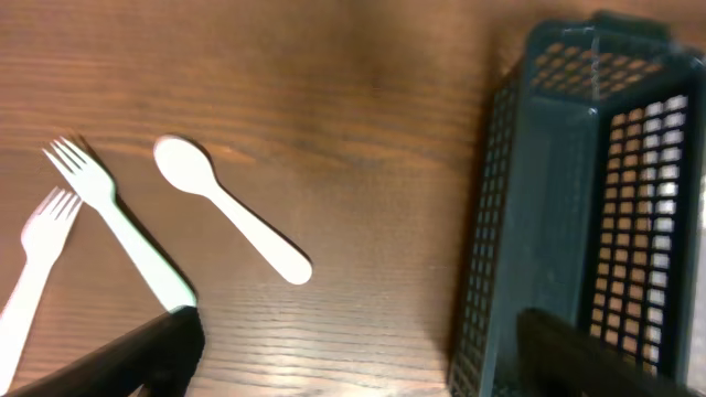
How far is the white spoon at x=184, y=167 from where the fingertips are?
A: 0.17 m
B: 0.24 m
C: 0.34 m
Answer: B
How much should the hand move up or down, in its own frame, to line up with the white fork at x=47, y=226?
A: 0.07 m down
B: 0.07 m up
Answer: A
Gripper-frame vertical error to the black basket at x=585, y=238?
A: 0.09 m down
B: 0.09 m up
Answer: A
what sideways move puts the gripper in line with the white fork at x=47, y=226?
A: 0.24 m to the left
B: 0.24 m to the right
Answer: A
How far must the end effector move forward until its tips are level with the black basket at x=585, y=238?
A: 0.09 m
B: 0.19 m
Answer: B
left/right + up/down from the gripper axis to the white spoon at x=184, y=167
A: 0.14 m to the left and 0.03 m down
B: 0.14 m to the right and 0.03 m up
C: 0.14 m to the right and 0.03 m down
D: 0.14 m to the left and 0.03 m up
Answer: A
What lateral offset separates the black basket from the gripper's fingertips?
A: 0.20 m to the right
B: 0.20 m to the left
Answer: A
